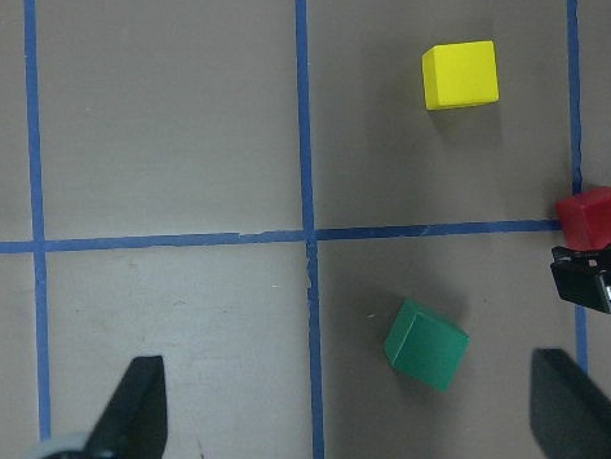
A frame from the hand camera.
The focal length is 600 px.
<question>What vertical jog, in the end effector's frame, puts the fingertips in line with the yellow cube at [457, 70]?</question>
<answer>up 8.5 centimetres</answer>
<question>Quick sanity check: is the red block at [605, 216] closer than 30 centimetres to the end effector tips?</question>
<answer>no</answer>
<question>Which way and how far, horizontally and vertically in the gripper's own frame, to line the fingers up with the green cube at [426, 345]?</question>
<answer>right 9.0 centimetres; down 13.5 centimetres</answer>
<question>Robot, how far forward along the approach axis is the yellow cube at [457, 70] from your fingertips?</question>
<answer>about 33.8 centimetres</answer>
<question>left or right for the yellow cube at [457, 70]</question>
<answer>right</answer>
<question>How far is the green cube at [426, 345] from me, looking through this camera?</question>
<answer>about 48.3 centimetres</answer>
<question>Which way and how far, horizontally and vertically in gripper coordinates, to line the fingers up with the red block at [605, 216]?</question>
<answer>right 23.6 centimetres; down 3.3 centimetres</answer>
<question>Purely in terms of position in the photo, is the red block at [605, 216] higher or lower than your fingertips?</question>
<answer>higher</answer>
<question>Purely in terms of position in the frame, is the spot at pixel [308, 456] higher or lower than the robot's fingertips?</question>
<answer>lower</answer>
